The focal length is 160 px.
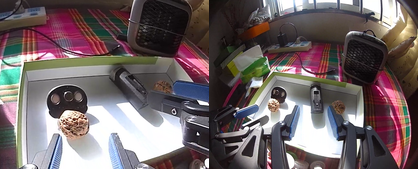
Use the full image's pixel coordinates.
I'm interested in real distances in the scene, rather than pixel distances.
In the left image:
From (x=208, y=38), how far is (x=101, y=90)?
0.834m

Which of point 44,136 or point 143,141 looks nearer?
point 44,136

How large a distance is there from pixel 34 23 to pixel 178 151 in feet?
1.233

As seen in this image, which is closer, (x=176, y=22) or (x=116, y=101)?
(x=116, y=101)

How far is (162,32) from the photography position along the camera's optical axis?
278 mm

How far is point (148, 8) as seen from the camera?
0.251m

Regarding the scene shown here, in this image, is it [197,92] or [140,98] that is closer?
[197,92]

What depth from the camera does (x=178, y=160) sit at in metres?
0.163

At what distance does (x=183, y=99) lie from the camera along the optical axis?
123mm

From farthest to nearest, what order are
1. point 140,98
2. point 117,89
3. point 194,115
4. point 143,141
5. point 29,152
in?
point 117,89
point 140,98
point 143,141
point 29,152
point 194,115

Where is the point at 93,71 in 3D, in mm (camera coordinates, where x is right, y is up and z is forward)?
(-16, 19, 228)

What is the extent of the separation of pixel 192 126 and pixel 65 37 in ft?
0.941

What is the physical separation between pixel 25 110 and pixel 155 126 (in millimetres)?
160

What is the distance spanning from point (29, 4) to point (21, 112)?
445 mm

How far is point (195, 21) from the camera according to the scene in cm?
65.1

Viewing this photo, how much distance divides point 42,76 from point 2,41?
6.43 inches

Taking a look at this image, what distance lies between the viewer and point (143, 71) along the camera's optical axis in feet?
0.850

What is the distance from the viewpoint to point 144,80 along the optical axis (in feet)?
0.827

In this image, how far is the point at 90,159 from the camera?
14.7 centimetres

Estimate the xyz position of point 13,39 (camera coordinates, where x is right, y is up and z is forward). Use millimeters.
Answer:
(-186, 99, 283)

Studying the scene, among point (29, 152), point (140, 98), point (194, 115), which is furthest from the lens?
point (140, 98)

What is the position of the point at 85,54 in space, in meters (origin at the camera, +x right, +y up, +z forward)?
(-0.032, 0.053, 0.271)

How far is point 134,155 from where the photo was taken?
0.297 ft
